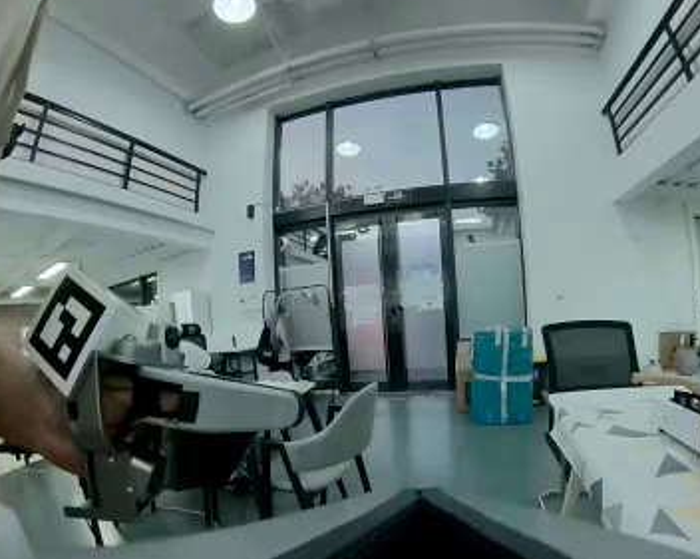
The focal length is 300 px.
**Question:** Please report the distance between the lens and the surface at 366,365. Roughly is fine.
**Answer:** Somewhere near 4.02 m.

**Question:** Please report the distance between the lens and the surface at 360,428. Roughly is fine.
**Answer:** Somewhere near 1.02 m.

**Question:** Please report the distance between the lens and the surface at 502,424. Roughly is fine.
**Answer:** Somewhere near 2.22 m.

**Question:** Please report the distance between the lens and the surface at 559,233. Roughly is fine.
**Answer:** Somewhere near 3.03 m.

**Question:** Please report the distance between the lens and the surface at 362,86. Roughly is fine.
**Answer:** Somewhere near 4.37 m.

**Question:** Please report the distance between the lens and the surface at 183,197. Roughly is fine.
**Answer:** Somewhere near 4.75 m.

